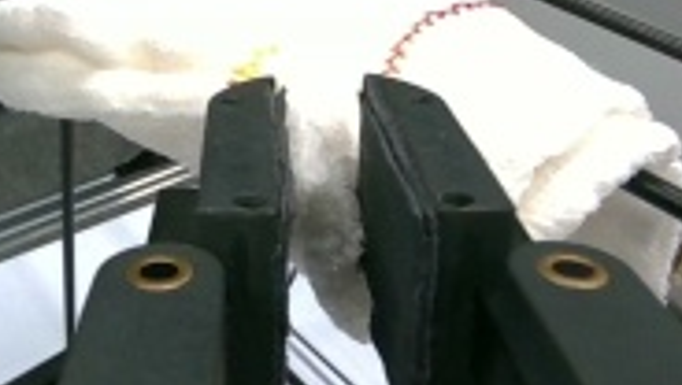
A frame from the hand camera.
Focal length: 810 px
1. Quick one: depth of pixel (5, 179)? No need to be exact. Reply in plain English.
Somewhere near 1.45 m.
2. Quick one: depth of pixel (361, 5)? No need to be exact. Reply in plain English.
I'd estimate 0.14 m.
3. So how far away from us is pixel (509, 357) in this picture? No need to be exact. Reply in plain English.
About 0.07 m from the camera.
